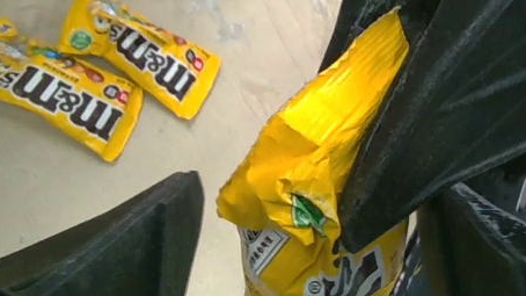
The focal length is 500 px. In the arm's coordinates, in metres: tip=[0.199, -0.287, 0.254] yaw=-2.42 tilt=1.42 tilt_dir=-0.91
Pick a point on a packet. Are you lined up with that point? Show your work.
Packet: pixel (5, 66)
Spot straight below the gripper: (309, 181)
Error right in the image ≈ -0.142 m
Error up in the image ≈ 0.143 m
Image right, in the arm's axes = (cos(yaw), sin(yaw)) = (cos(-2.42), sin(-2.42)) = (-0.751, -0.661)
Image up, in the arm's axes = (-sin(yaw), cos(yaw)) = (0.661, -0.751)
Move = error right × image right + error up × image up = -0.142 × (-0.751, -0.661) + 0.143 × (0.661, -0.751) = (0.201, -0.014) m
New position = tip + move = (0.199, -0.287) + (0.201, -0.014) = (0.400, -0.301) m
Length of the move = √(0.201² + (-0.014)²) = 0.201 m
Lined up (within 0.02 m)? 0.201 ≥ 0.02, so no
